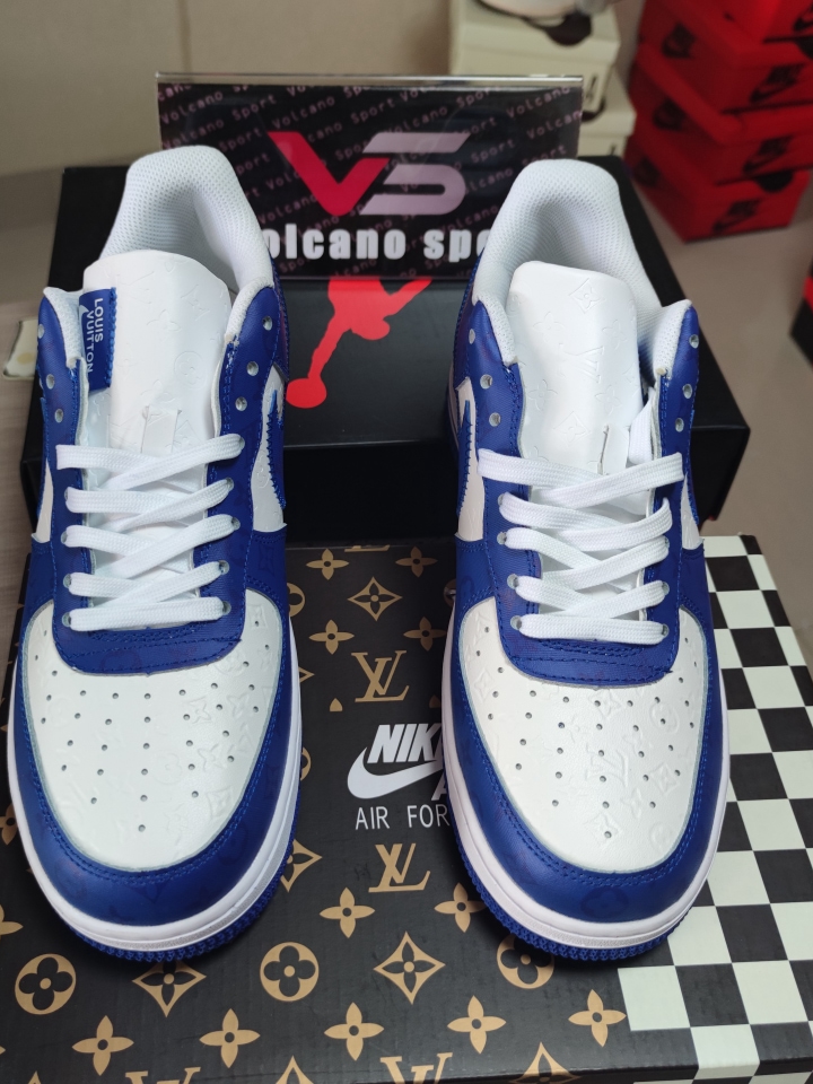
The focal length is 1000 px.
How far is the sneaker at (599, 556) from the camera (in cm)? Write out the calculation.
Opposite edges: (579, 159), (579, 957)
True span parallel to the image plane ≈ 30.2 cm
Span in the image = 957 - 159 = 798 px
Distance = focal length · true span / span in the image = 1000 · 30.2 / 798 = 37.8 cm
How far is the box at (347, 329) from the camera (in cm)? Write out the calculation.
Opposite edges: (23, 442), (747, 424)
True span parallel to the image plane ≈ 43.3 cm
Span in the image = √((747 - 23)² + (442 - 424)²) = 724 px
Distance = focal length · true span / span in the image = 1000 · 43.3 / 724 = 59.8 cm
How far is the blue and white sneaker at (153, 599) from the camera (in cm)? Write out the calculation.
Opposite edges: (153, 153), (153, 957)
True span parallel to the image plane ≈ 29.7 cm
Span in the image = 957 - 153 = 804 px
Distance = focal length · true span / span in the image = 1000 · 29.7 / 804 = 36.9 cm
